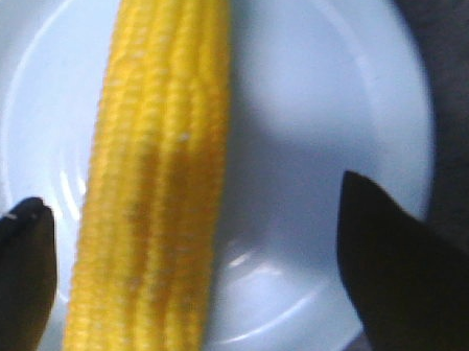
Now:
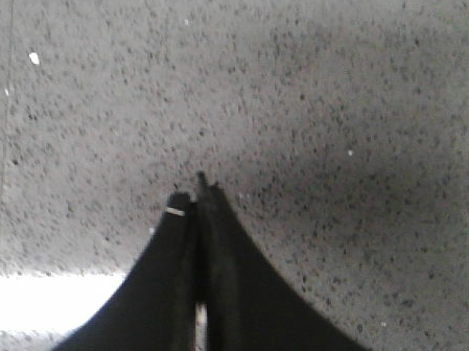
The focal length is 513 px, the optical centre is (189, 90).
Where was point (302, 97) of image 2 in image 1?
out of view
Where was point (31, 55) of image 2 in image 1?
out of view
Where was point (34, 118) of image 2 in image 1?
out of view
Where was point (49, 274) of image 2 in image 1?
out of view
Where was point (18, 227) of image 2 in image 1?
out of view
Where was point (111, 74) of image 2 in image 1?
out of view
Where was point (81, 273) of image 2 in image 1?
out of view
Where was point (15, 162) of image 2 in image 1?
out of view
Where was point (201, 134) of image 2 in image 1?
out of view
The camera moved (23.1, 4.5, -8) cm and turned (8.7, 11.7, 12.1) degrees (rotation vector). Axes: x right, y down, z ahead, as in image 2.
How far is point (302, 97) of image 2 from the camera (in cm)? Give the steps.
Match in image 1: out of view, so can't triangulate
Depth by eye ≈ 26.8 cm
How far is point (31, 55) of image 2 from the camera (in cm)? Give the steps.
Match in image 1: out of view, so can't triangulate
Depth by eye ≈ 27.6 cm
